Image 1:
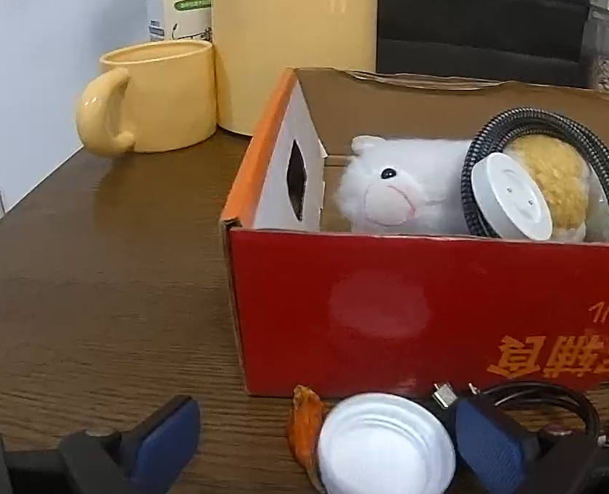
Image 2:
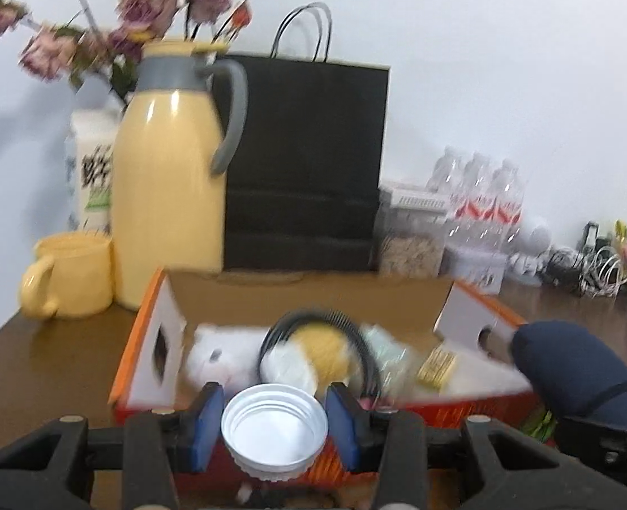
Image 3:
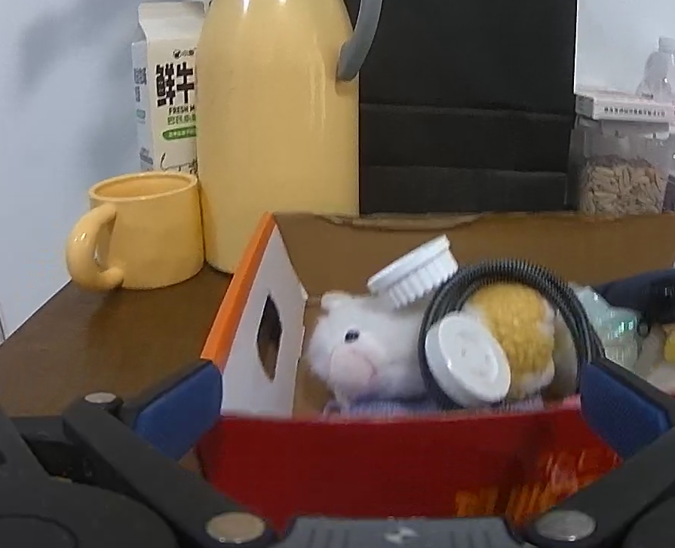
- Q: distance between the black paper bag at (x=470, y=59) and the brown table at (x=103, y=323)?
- approx. 41.4cm
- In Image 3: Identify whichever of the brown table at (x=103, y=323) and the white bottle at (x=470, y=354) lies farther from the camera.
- the brown table
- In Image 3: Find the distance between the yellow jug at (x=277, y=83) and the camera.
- approx. 40.2cm
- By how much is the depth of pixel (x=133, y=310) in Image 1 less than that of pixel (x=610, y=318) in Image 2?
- 37.3cm
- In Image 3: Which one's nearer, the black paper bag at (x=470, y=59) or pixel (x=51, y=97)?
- the black paper bag at (x=470, y=59)
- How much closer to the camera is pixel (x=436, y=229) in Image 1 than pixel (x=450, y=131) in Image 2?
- 50.6cm
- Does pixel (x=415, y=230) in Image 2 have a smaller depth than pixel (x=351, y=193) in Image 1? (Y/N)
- N
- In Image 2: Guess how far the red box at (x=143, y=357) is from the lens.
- approx. 25.1cm
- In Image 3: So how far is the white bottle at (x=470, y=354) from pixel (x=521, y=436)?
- approx. 5.0cm
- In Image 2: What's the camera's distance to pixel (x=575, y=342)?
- approx. 19.5cm
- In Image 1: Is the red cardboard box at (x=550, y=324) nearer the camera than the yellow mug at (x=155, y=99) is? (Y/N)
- Y
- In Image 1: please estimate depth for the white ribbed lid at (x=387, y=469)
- approx. 13.7cm
